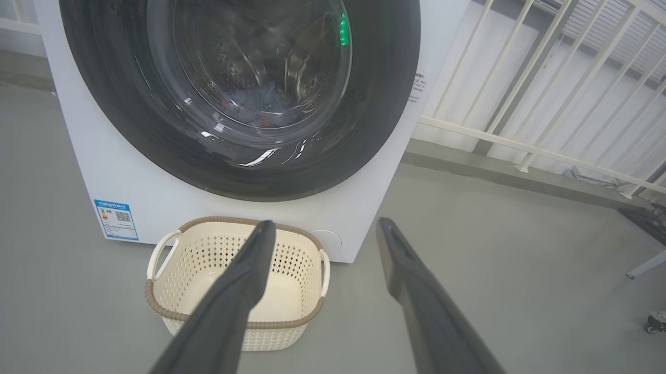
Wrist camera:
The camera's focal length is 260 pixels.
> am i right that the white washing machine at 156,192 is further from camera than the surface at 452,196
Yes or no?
No
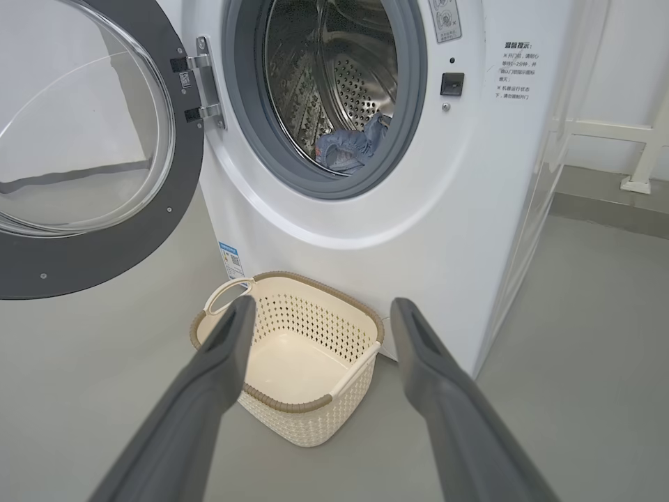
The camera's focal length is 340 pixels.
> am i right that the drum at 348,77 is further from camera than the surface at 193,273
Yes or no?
No
